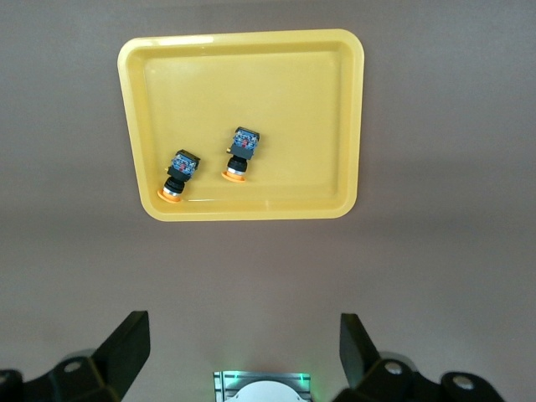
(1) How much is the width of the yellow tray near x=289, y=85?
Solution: 13.2 in wide.
